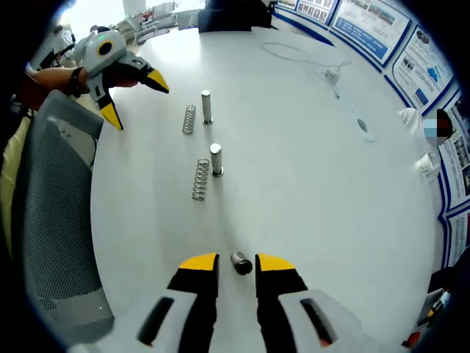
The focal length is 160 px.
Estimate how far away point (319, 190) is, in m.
0.208
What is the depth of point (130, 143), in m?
0.205
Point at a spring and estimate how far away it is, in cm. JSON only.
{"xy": [200, 184], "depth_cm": 19.5}
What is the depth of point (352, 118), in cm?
28.3
